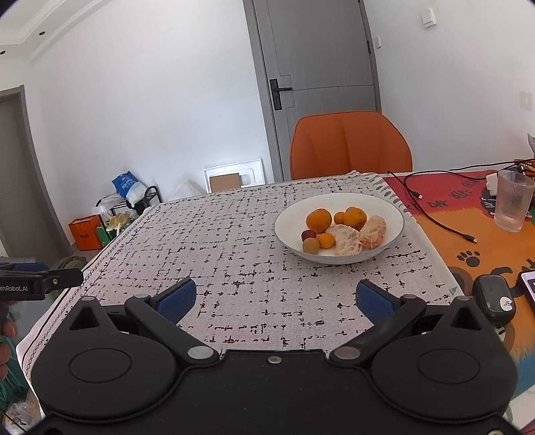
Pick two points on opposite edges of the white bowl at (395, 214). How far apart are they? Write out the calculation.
True size ≈ 19.8 cm
Opposite edges: (274, 232), (404, 225)
Apparent size = √((404 - 274)² + (232 - 225)²) = 130 px
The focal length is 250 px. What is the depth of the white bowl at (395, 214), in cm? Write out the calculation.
Distance = focal length · true size / apparent size = 250 · 19.8 / 130 = 38.1 cm
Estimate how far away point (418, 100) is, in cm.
107.3
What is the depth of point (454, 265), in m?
0.293
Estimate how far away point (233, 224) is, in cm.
49.9
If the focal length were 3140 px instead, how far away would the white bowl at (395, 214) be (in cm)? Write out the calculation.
Distance = focal length · true size / apparent size = 3140 · 19.8 / 130 = 478.2 cm
